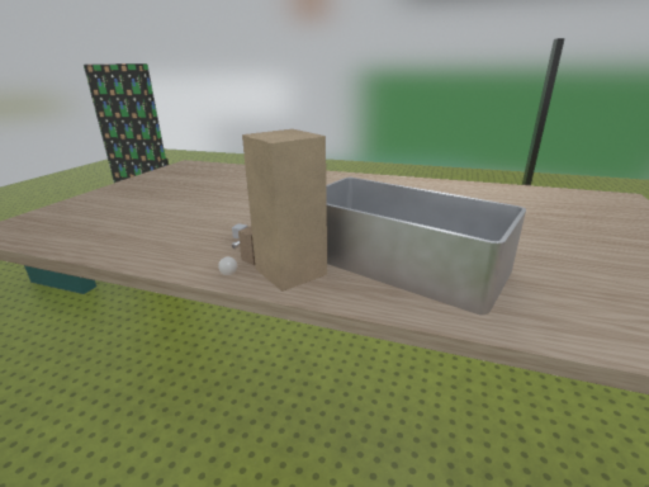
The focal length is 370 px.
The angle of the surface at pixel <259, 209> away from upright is 0 degrees.
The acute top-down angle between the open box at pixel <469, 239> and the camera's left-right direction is 36 degrees.
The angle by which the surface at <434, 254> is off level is 90 degrees.
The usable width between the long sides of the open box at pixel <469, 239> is 15.9 cm.
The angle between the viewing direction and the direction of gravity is 65 degrees.
